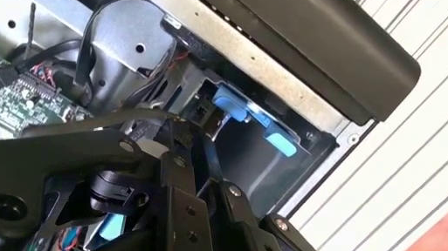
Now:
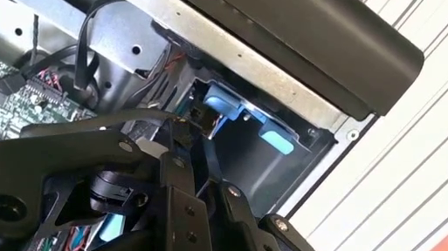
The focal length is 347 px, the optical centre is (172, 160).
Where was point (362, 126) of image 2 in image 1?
[363, 131]
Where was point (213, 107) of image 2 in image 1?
[221, 108]
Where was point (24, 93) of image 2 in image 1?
[14, 87]
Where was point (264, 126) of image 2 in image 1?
[268, 129]
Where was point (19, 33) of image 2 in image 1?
[12, 25]
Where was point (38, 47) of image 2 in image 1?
[33, 41]
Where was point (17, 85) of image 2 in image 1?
[10, 79]
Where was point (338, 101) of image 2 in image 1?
[342, 106]
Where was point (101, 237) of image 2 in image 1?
[102, 236]
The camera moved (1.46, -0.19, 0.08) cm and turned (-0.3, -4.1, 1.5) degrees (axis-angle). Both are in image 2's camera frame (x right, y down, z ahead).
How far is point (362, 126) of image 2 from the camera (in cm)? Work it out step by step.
In image 1: (363, 131)
Lens distortion: small
With the camera's turn undone = (363, 131) rotated by (0.3, 4.1, -1.5) degrees = (396, 122)
Parallax in x = 396 - 362 = 34 px
Pixels from centre = 396 - 172 = 224 px
Depth = (focal length * move right - pixels from centre * move ahead) / parallax = (347 * 1.46 - 224 * 0.08) / 34 = (506.62 - 17.92) / 34 = 488.7 / 34 = 14.4 cm
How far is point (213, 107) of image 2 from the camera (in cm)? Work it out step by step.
In image 1: (221, 108)
Lens distortion: small
With the camera's turn undone = (221, 108) rotated by (0.3, 4.1, -1.5) degrees = (245, 104)
Parallax in x = 245 - 213 = 32 px
Pixels from centre = 245 - 172 = 73 px
Depth = (focal length * move right - pixels from centre * move ahead) / parallax = (347 * 1.46 - 73 * 0.08) / 32 = (506.62 - 5.84) / 32 = 500.78 / 32 = 15.6 cm
